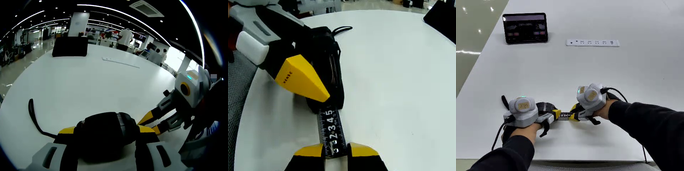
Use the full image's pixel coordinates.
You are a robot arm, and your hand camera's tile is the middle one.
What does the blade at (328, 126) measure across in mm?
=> 25 millimetres.
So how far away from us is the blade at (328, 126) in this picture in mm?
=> 124 millimetres.
